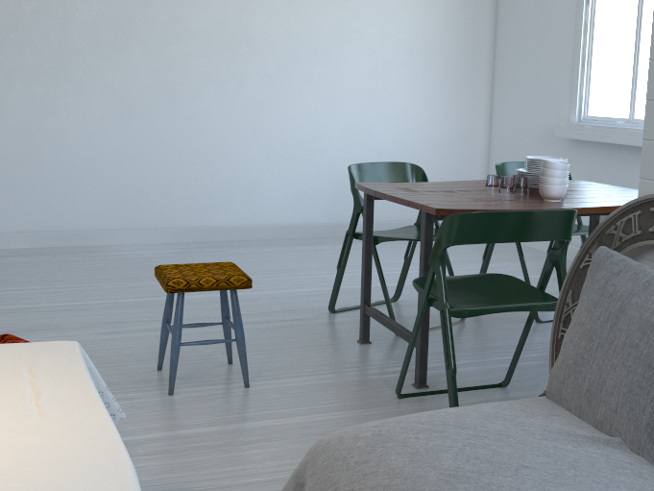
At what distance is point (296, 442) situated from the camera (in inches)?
141

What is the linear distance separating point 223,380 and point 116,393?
53 centimetres

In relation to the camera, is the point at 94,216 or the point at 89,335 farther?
the point at 94,216

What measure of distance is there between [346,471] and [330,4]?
6439 millimetres

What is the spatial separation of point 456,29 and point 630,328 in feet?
21.8

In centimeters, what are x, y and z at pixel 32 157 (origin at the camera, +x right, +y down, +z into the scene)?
(-256, -77, 745)

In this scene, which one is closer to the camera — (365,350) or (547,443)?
(547,443)

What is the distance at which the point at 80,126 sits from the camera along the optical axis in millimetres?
7536

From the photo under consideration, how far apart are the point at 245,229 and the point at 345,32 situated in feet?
6.98

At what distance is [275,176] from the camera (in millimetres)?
8200

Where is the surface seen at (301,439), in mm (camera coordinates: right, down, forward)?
(-109, 818, 3622)

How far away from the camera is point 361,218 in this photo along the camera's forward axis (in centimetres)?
857

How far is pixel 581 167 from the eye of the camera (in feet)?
24.3

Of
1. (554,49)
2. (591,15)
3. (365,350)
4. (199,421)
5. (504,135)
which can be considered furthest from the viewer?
(504,135)

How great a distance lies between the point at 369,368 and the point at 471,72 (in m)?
4.95

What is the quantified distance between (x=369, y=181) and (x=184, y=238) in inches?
117

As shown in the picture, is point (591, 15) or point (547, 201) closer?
point (547, 201)

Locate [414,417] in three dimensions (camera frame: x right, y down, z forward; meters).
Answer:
(0.26, 0.50, 2.51)

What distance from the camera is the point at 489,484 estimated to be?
207 centimetres

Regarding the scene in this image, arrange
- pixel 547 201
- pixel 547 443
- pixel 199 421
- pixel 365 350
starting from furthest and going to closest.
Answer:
pixel 365 350
pixel 547 201
pixel 199 421
pixel 547 443

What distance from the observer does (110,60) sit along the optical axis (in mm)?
7514

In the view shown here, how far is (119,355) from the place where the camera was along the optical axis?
4682mm

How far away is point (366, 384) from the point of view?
4298 mm
